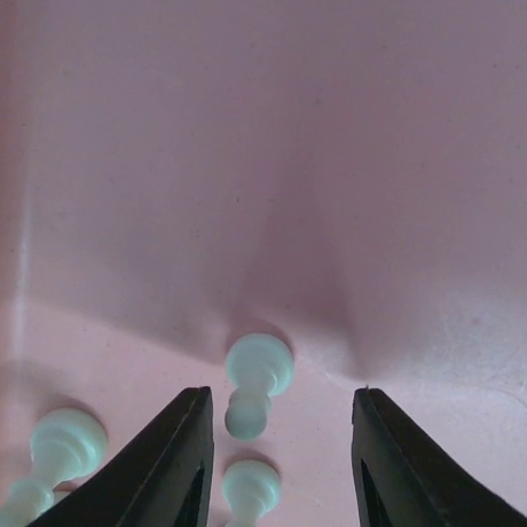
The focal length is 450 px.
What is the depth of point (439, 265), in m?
0.094
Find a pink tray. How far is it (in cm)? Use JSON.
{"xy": [393, 172], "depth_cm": 8.8}
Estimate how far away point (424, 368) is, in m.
0.103
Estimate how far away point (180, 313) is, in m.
0.105
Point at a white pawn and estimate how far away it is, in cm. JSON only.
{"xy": [260, 366], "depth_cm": 10.2}
